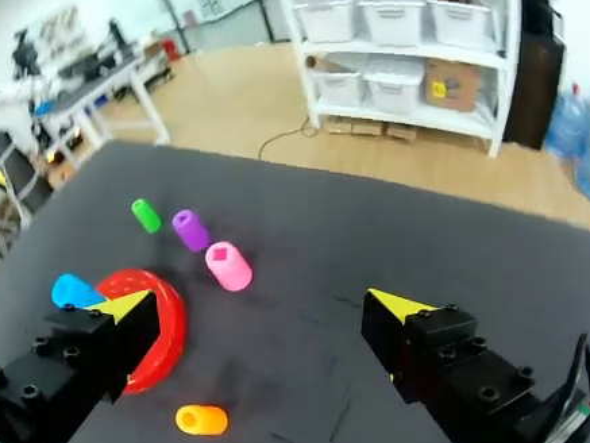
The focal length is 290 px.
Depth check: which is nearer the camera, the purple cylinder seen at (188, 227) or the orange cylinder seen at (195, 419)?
orange cylinder
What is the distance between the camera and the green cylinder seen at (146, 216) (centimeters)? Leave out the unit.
40.8
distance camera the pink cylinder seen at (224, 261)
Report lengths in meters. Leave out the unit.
0.294
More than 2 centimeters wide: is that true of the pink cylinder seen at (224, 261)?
yes
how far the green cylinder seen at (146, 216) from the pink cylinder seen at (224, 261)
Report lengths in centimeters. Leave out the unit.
18.5
